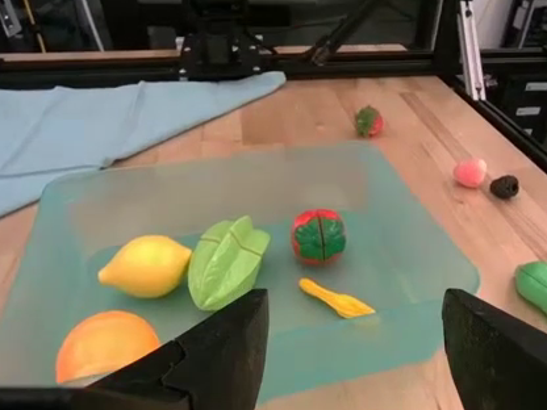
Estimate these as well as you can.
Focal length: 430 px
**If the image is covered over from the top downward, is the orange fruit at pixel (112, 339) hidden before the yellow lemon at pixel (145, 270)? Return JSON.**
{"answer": "no"}

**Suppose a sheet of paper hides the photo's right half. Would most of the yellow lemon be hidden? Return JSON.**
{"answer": "no"}

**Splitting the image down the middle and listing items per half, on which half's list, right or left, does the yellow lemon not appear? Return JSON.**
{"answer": "right"}

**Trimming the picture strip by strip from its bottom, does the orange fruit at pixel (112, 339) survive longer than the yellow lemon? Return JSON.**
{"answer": "no"}

